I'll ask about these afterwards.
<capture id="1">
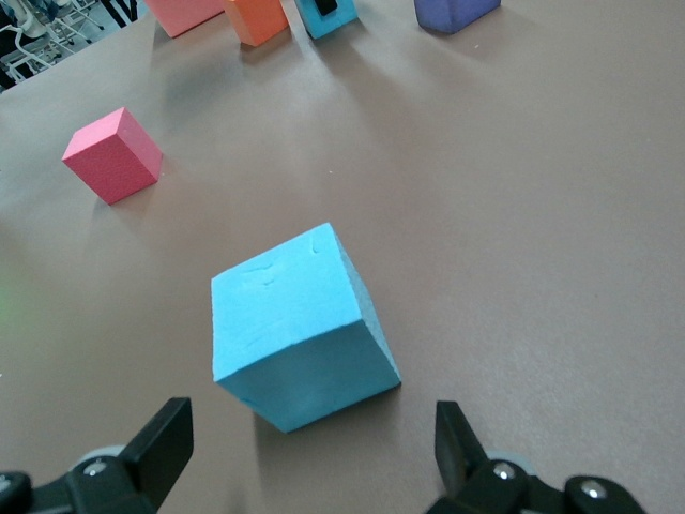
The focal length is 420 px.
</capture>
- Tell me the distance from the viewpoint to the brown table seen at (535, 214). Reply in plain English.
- Along the camera's viewing axis, the brown table seen at (535, 214) is 0.231 m out.
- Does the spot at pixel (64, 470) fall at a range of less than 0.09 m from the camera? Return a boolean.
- False
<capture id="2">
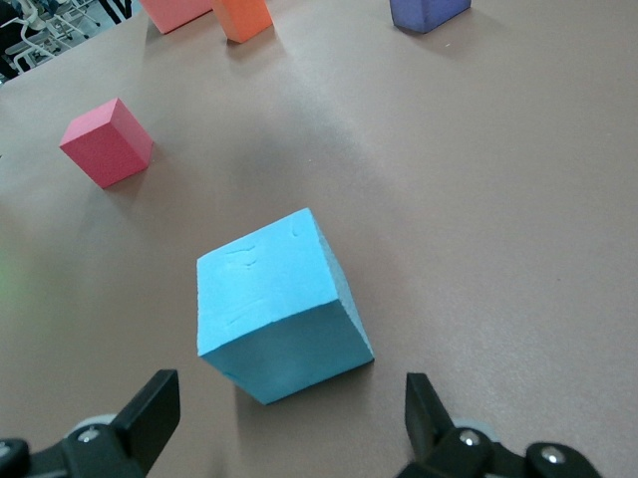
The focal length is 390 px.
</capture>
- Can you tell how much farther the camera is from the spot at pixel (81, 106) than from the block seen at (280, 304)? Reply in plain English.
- Along the optical axis, the spot at pixel (81, 106) is offset behind the block seen at (280, 304) by 0.498 m.
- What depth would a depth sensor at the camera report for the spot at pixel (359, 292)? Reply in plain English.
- The depth of the spot at pixel (359, 292) is 0.224 m.
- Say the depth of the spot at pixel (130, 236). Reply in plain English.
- By my estimate, the spot at pixel (130, 236) is 0.344 m from the camera.
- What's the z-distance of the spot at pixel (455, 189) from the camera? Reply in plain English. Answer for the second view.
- Measured from the camera, the spot at pixel (455, 189) is 0.249 m away.
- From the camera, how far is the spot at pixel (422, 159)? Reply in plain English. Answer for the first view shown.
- Measured from the camera, the spot at pixel (422, 159) is 0.297 m away.
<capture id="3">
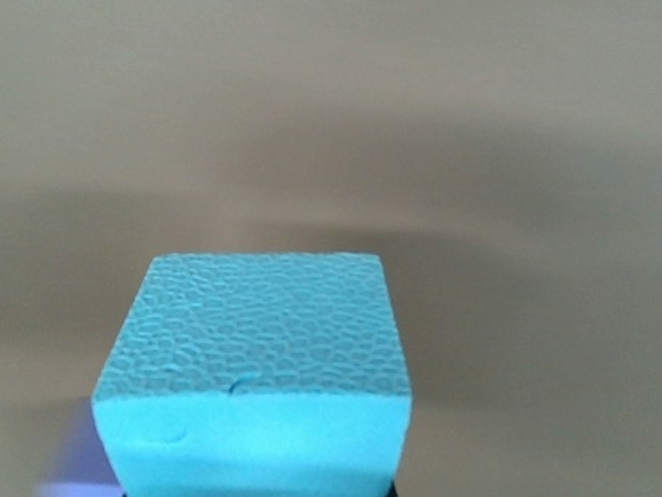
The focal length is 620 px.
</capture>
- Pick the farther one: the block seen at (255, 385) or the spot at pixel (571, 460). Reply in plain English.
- Between the block seen at (255, 385) and the spot at pixel (571, 460), the object deeper in the scene is the spot at pixel (571, 460).
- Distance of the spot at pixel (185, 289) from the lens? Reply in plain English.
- Measured from the camera, the spot at pixel (185, 289) is 0.148 m away.
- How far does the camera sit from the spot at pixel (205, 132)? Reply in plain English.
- The distance between the camera and the spot at pixel (205, 132) comes out to 0.255 m.
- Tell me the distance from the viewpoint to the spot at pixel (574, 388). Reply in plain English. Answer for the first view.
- Measured from the camera, the spot at pixel (574, 388) is 0.169 m away.
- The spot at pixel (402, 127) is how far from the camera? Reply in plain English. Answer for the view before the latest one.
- The spot at pixel (402, 127) appears at a camera distance of 0.310 m.
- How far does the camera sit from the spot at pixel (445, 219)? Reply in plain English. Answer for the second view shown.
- The spot at pixel (445, 219) sits 0.236 m from the camera.
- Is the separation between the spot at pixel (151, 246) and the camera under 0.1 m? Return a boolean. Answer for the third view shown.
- False
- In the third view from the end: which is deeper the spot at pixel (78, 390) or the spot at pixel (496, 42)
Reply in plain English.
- Of the spot at pixel (78, 390) and the spot at pixel (496, 42), the camera is farther from the spot at pixel (496, 42).
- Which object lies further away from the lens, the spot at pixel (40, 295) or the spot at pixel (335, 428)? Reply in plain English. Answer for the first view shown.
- Comparing how far the spot at pixel (40, 295) and the spot at pixel (335, 428) are from the camera, the farther is the spot at pixel (40, 295).
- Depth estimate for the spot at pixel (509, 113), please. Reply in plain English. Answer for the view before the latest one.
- The picture puts the spot at pixel (509, 113) at a depth of 0.278 m.
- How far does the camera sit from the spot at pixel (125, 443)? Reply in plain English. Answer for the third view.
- The depth of the spot at pixel (125, 443) is 0.115 m.
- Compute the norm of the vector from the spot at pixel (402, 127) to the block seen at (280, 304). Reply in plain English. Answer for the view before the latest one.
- The vector from the spot at pixel (402, 127) to the block seen at (280, 304) has a length of 0.207 m.
